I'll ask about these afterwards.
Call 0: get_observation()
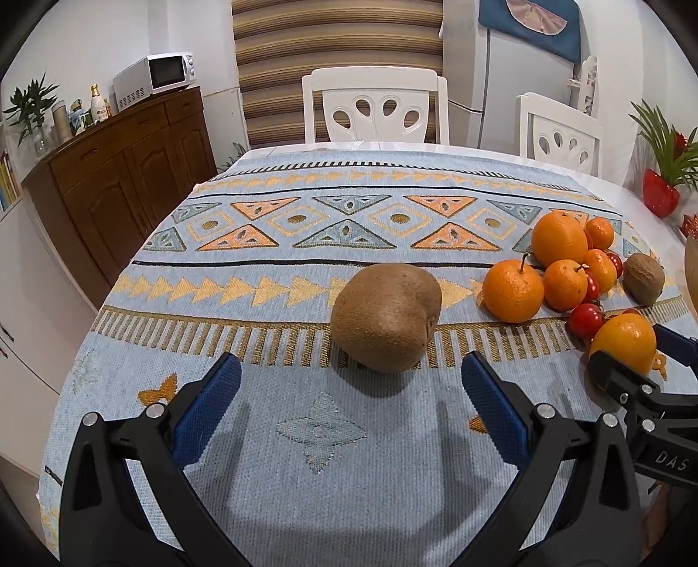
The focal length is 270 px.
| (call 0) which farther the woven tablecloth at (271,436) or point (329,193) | Point (329,193) |
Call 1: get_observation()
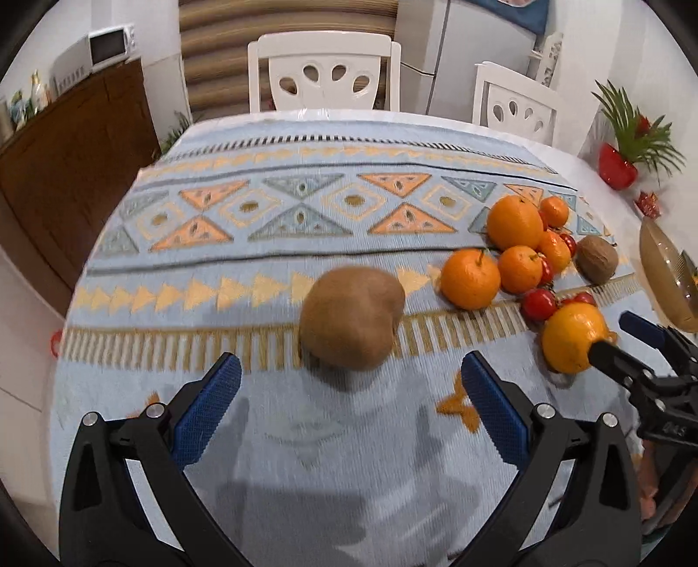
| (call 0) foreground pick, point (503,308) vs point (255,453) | Point (255,453) |
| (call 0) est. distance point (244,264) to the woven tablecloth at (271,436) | 14.3 centimeters |
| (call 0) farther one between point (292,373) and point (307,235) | Point (307,235) |
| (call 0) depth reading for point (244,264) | 21.6 centimeters |
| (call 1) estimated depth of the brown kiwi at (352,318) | 13.0 centimeters |
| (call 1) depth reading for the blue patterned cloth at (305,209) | 24.1 centimeters |
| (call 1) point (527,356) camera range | 16.9 centimeters |
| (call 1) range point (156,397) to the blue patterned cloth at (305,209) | 19.9 centimeters |
